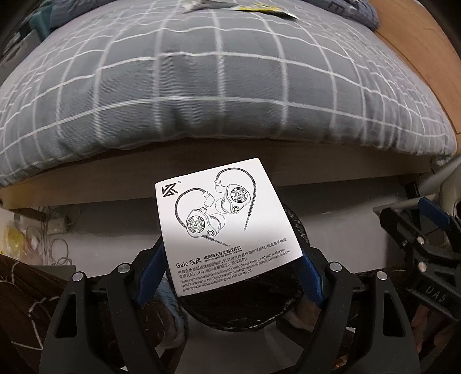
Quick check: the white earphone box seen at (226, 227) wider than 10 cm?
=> no
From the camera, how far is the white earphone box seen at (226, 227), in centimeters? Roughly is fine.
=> 9
